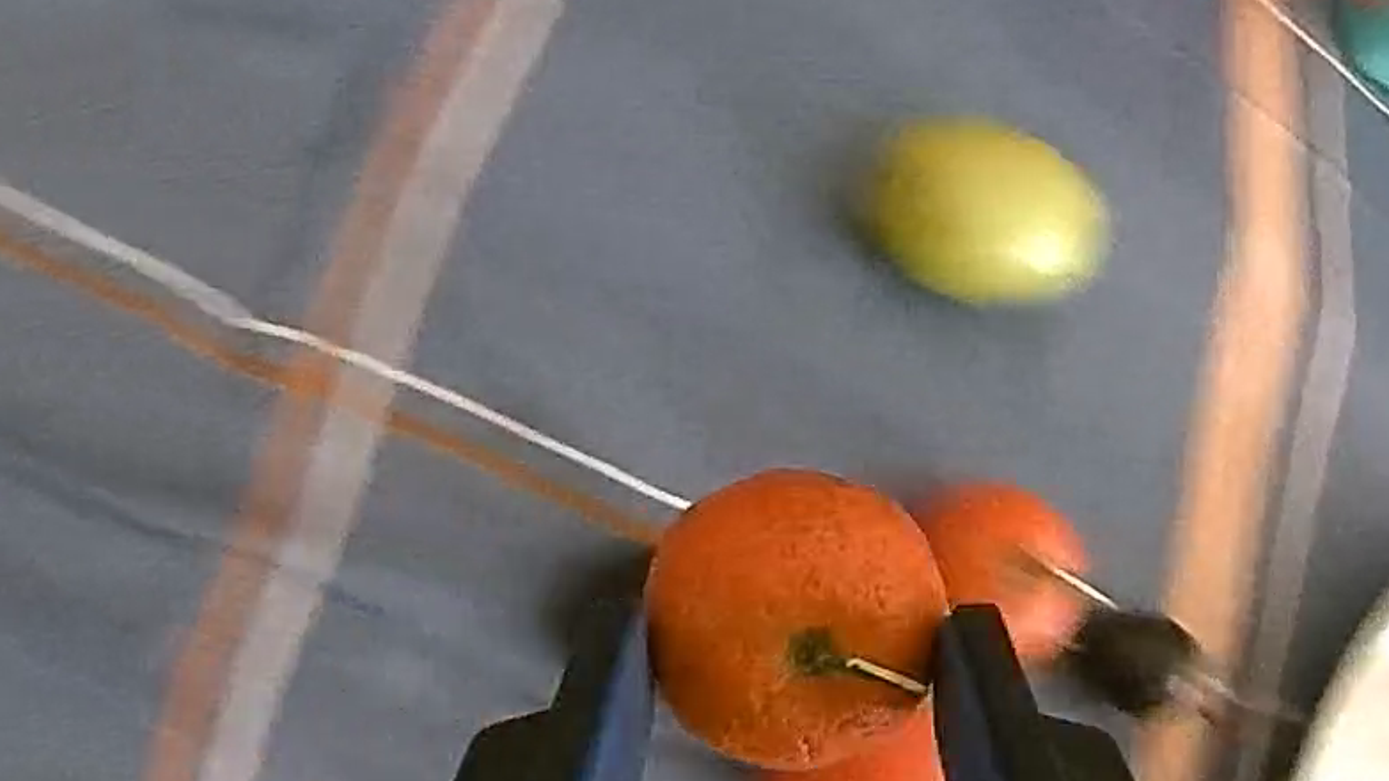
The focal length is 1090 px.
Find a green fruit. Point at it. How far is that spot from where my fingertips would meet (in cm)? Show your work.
Where the fingertips would meet: at (774, 623), depth ≈ 13.1 cm
Green fruit: at (983, 210), depth ≈ 21.7 cm
Ahead = object depth − fingertip depth = 21.7 − 13.1 = 8.6 cm
Right of the fingertips ≈ 4.2 cm
Down from the fingertips ≈ -6.1 cm
Distance = √(ahead² + right² + down²) = √(8.6² + 4.2² + (-6.1)²) = 11.3 cm
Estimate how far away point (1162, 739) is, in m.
0.243
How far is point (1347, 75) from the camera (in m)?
0.347
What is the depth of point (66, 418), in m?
0.159
